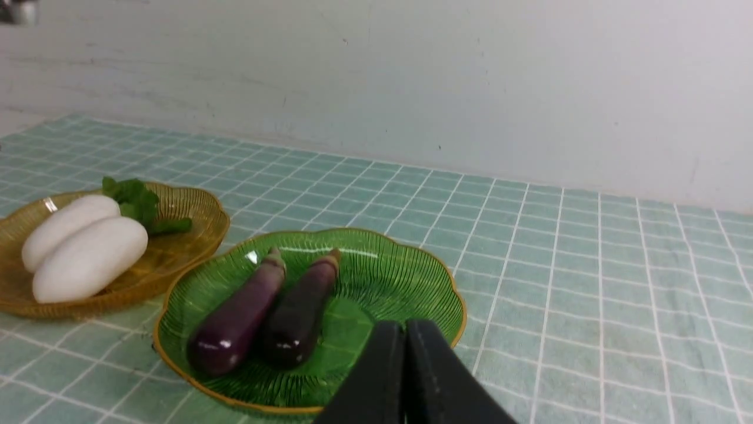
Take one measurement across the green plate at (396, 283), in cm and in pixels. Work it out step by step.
True span ≈ 24.4 cm
Edge pixels: (181, 374), (431, 254)
Span in the image = √((431 − 181)² + (374 − 254)²) = 277 px
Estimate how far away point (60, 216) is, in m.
0.53
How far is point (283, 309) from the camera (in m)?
0.43
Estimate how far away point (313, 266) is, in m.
0.50
